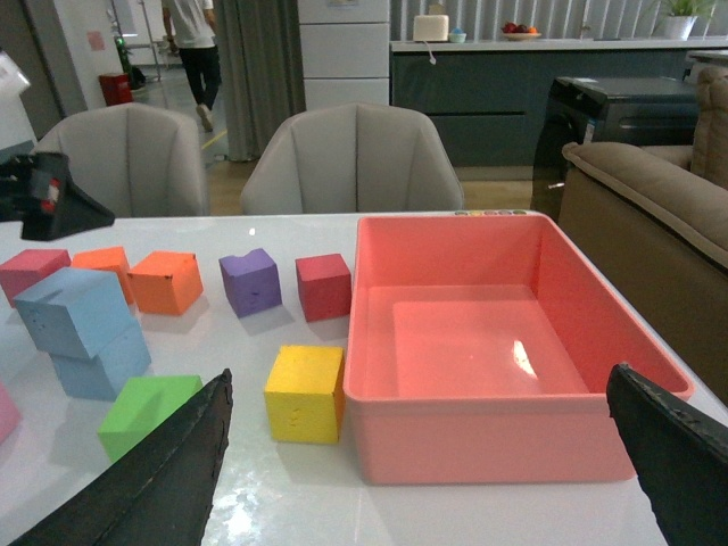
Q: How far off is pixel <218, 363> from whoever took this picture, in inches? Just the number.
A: 20.2
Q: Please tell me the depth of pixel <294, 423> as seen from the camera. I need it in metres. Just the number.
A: 0.398
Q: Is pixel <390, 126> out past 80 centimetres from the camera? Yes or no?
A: yes
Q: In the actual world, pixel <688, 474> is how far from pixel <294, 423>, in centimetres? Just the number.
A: 35.4
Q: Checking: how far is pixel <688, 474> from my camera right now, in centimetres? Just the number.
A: 7.7
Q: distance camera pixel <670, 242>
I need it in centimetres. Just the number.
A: 110.0
